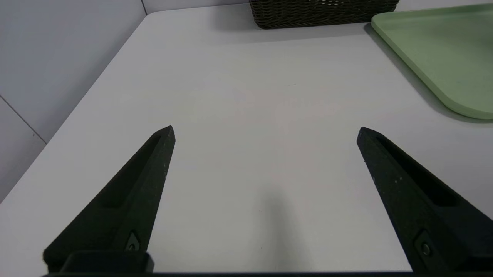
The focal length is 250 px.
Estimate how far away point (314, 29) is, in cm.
42.7
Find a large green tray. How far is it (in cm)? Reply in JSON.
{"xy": [439, 37], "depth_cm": 36.0}
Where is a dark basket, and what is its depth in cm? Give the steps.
Pixel: (278, 14)
Opposite edges: (252, 14), (375, 14)
Span in the image = 375 - 252 = 123 px
Actual span ≈ 20.9 cm
Distance = focal length × actual span / span in the image = 250 × 20.9 / 123 = 42.5 cm
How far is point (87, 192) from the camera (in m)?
0.224
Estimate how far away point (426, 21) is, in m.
0.400
